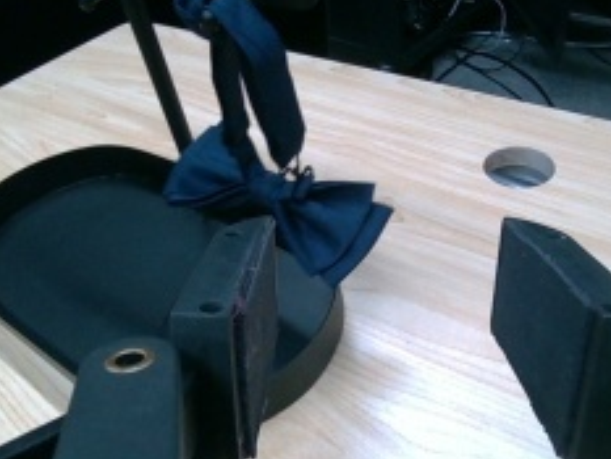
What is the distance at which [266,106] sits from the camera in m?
0.237

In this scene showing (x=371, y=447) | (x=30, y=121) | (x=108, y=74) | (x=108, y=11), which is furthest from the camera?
(x=108, y=11)

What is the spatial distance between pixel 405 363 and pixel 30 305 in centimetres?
24.4

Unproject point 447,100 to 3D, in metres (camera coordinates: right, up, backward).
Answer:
(0.122, 0.110, -0.484)

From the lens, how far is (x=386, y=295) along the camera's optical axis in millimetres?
334

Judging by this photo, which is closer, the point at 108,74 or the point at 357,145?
the point at 357,145

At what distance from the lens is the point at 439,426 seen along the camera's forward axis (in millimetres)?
267

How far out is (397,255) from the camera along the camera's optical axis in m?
0.356

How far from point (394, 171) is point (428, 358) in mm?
166

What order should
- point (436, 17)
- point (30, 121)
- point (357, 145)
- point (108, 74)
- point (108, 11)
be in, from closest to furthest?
point (357, 145) → point (30, 121) → point (108, 74) → point (108, 11) → point (436, 17)

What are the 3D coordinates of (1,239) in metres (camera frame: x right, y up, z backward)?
(-0.224, -0.008, -0.433)

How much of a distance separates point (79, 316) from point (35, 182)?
5.87 inches

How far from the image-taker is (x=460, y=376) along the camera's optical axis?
0.935 feet

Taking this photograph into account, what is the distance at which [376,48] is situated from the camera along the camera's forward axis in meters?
1.743

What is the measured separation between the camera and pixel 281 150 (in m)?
0.253

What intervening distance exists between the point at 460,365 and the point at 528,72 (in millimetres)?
1652

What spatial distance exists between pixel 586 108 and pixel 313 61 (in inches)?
49.13

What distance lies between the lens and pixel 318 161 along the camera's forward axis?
0.447 meters

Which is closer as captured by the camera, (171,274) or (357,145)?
(171,274)

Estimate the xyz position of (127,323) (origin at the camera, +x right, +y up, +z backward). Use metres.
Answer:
(-0.107, -0.057, -0.348)

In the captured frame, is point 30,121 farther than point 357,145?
Yes

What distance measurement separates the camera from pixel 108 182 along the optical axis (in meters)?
0.465

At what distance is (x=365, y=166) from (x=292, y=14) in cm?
117.3
